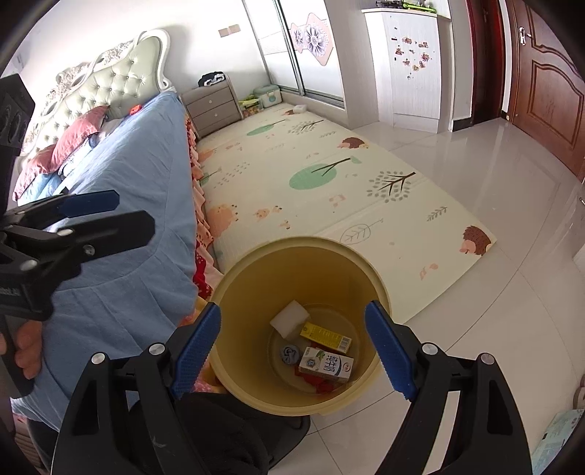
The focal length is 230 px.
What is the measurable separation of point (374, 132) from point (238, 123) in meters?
1.119

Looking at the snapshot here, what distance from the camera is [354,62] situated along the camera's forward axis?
86.7cm

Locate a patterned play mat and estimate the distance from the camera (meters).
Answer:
[328, 190], 0.855 meters

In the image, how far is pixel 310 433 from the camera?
0.401m

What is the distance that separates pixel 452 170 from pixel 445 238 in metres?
0.428

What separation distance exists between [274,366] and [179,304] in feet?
1.001

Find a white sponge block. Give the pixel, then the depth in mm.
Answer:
(290, 318), 507 mm

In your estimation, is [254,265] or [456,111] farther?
[456,111]

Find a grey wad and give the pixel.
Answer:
(289, 355)

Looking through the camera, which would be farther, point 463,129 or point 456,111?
point 463,129

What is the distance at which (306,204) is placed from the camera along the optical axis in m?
0.830

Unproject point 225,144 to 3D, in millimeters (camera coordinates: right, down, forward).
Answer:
(-456, -704, 1394)

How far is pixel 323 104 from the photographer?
1248mm

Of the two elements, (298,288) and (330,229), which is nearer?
(298,288)

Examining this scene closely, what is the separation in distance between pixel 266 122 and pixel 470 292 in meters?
1.608

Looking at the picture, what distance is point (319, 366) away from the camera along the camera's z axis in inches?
17.31

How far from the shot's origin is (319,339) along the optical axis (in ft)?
1.595

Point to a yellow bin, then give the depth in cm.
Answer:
(256, 277), 42.2 cm

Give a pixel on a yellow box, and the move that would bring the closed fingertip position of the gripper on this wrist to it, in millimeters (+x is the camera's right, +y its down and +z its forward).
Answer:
(327, 337), offset (83, 176, 358)

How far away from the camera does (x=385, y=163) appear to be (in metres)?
0.891

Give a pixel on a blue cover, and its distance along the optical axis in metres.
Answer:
[123, 206], 0.277 metres

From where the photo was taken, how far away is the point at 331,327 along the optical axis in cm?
51.9

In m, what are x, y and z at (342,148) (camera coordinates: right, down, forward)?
(0.253, -0.483, 1.024)
